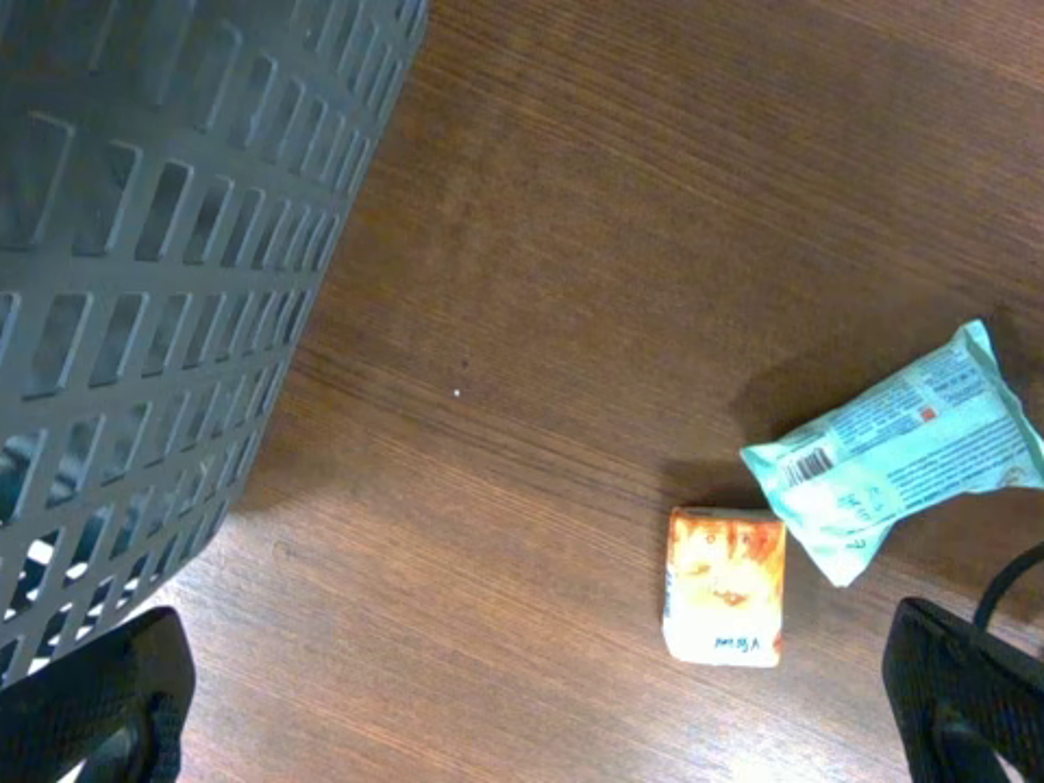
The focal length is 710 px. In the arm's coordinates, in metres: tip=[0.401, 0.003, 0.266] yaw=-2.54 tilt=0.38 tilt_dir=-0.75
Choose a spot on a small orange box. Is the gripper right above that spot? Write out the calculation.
Small orange box: pixel (727, 544)
Going straight down, the gripper lands at: (587, 415)
Offset right in the picture ≈ 0.069 m
Offset up in the picture ≈ -0.058 m
Picture right, in the arm's axes = (cos(yaw), sin(yaw)) = (cos(-2.54), sin(-2.54)) = (-0.824, -0.566)
Picture up, in the arm's axes = (-sin(yaw), cos(yaw)) = (0.566, -0.824)
Move = offset right × picture right + offset up × picture up = 0.069 × (-0.824, -0.566) + (-0.058) × (0.566, -0.824) = (-0.090, 0.009) m
New position = tip + move = (0.401, 0.003) + (-0.090, 0.009) = (0.311, 0.012) m
Distance to move = √((-0.090)² + 0.009²) = 0.090 m
Lined up (within 0.02 m)? 0.090 ≥ 0.02, so no
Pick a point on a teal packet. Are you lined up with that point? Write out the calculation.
Teal packet: pixel (929, 438)
Going straight down, the gripper lands at: (587, 415)
Offset right in the picture ≈ 0.154 m
Offset up in the picture ≈ -0.003 m
Picture right, in the arm's axes = (cos(yaw), sin(yaw)) = (cos(-2.54), sin(-2.54)) = (-0.824, -0.566)
Picture up, in the arm's axes = (-sin(yaw), cos(yaw)) = (0.566, -0.824)
Move = offset right × picture right + offset up × picture up = 0.154 × (-0.824, -0.566) + (-0.003) × (0.566, -0.824) = (-0.129, -0.085) m
New position = tip + move = (0.401, 0.003) + (-0.129, -0.085) = (0.272, -0.082) m
Distance to move = √((-0.129)² + (-0.085)²) = 0.154 m
Lined up (within 0.02 m)? 0.154 ≥ 0.02, so no
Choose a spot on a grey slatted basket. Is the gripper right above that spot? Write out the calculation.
Grey slatted basket: pixel (109, 148)
Going straight down, the gripper lands at: (587, 415)
Offset right in the picture ≈ -0.098 m
Offset up in the picture ≈ 0.081 m
Picture right, in the arm's axes = (cos(yaw), sin(yaw)) = (cos(-2.54), sin(-2.54)) = (-0.824, -0.566)
Picture up, in the arm's axes = (-sin(yaw), cos(yaw)) = (0.566, -0.824)
Move = offset right × picture right + offset up × picture up = -0.098 × (-0.824, -0.566) + 0.081 × (0.566, -0.824) = (0.127, -0.011) m
New position = tip + move = (0.401, 0.003) + (0.127, -0.011) = (0.528, -0.008) m
Distance to move = √(0.127² + (-0.011)²) = 0.127 m
Lined up (within 0.02 m)? 0.127 ≥ 0.02, so no
